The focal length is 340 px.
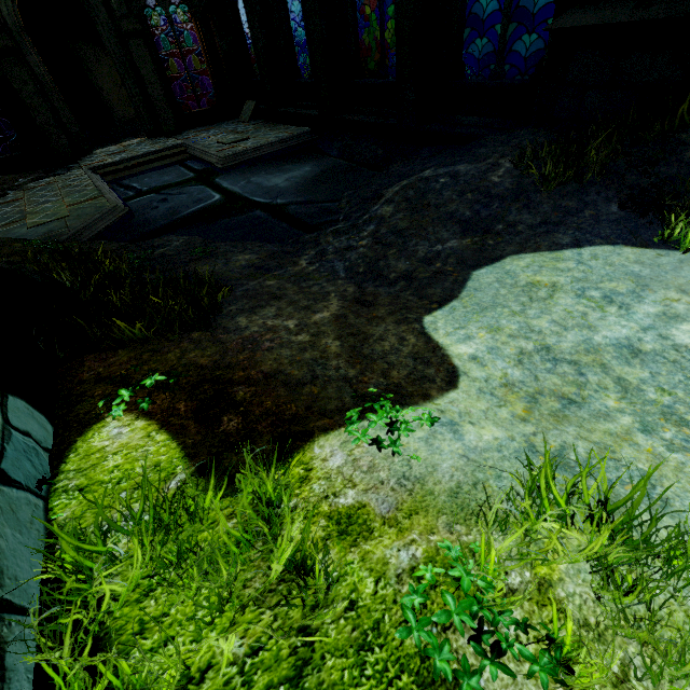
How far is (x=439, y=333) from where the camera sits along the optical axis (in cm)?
318

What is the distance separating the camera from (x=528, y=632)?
1232mm

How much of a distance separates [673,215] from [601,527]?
3.72 metres

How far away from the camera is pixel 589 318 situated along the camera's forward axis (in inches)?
124

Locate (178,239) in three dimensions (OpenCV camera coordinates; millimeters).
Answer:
(-3093, -1952, 6406)

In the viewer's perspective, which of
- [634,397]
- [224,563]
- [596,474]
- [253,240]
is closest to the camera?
[224,563]

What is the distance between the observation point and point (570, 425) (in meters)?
2.32

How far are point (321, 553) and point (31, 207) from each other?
10.8 metres

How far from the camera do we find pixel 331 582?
4.66 feet

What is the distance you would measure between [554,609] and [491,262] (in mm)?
3619

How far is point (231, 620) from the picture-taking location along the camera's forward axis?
4.35 ft

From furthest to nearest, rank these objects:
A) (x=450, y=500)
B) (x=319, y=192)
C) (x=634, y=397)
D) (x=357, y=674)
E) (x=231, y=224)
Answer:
(x=319, y=192) > (x=231, y=224) > (x=634, y=397) > (x=450, y=500) > (x=357, y=674)

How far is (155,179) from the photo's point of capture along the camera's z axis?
384 inches

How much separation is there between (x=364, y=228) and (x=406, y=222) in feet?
2.23

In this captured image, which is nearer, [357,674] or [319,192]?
[357,674]

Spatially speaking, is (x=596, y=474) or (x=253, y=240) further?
(x=253, y=240)

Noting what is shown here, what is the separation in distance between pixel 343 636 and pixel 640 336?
10.5ft

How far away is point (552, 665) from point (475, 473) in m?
0.88

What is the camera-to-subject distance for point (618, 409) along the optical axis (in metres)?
2.44

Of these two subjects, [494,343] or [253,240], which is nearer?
[494,343]

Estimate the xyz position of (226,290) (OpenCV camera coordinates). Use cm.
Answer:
(-135, -62, 396)

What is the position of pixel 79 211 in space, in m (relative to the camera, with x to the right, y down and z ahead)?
(-5.69, -2.85, 7.39)

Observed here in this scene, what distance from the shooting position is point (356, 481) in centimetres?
194
